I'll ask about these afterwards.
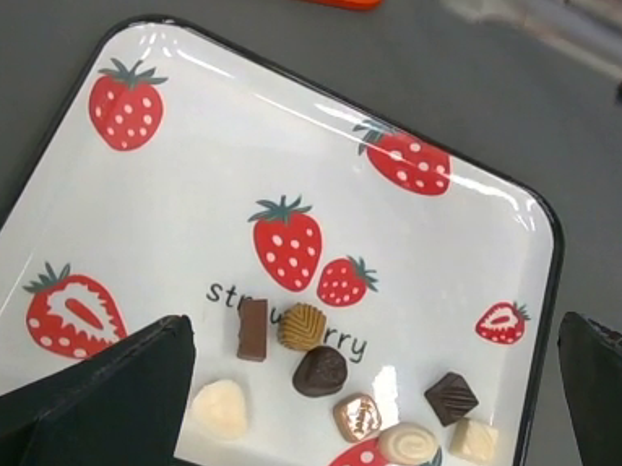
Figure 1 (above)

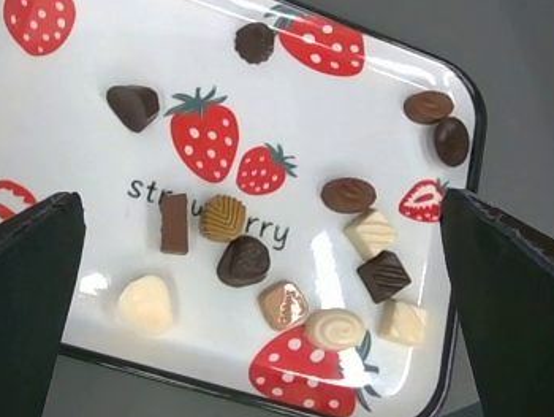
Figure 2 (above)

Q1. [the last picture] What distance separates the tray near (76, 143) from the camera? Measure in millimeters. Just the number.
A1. 387

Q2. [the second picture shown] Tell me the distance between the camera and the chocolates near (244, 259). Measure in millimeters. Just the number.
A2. 380

